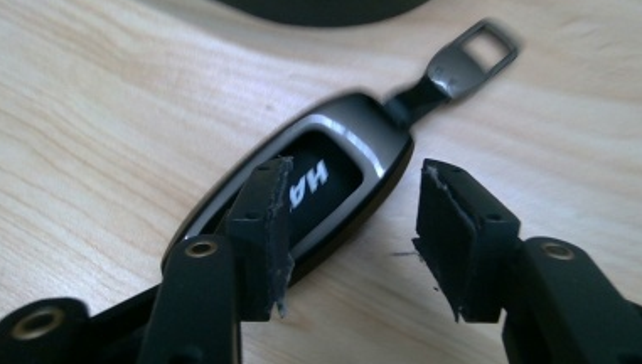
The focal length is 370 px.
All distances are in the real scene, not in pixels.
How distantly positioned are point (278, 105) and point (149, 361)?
0.105 m

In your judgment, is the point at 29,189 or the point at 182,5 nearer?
the point at 29,189

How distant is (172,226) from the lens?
0.123 m

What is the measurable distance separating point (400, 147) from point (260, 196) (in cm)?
5.7

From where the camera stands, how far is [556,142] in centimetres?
13.5

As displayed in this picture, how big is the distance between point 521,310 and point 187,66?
0.440 ft

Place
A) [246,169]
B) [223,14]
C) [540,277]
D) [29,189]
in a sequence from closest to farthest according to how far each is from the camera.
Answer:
1. [540,277]
2. [246,169]
3. [29,189]
4. [223,14]

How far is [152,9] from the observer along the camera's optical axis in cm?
14.9

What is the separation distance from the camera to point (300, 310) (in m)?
0.116

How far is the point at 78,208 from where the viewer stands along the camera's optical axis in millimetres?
124

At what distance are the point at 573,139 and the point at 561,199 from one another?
25mm

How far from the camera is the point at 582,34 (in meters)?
0.150

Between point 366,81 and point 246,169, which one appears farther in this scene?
point 366,81

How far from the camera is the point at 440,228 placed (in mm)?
88

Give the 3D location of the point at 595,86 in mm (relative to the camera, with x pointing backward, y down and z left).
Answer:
(-143, -38, -109)

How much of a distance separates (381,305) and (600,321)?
7.2 centimetres

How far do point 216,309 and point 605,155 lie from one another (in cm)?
14.8

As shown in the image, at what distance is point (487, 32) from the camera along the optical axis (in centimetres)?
14.9

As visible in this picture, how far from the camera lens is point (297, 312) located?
0.116 meters

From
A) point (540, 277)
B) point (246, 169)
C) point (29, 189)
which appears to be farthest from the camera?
point (29, 189)

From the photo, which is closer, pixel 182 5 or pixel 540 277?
pixel 540 277

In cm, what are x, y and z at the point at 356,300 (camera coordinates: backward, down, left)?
(-11.8, 3.8, -1.1)

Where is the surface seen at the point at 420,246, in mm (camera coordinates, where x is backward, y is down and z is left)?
(-120, 21, -33)
